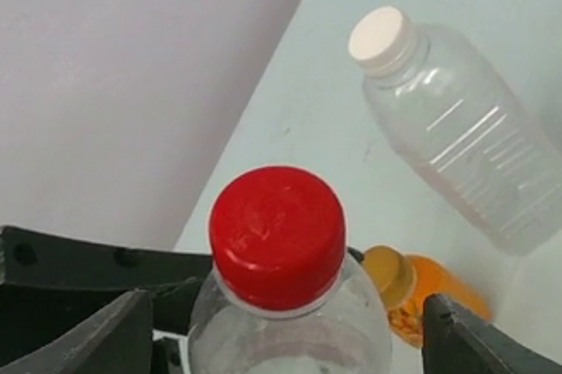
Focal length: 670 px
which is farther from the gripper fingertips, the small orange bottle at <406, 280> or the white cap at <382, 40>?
the small orange bottle
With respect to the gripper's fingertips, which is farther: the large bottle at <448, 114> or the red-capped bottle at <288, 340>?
the large bottle
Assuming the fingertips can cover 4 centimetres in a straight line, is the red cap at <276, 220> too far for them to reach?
no
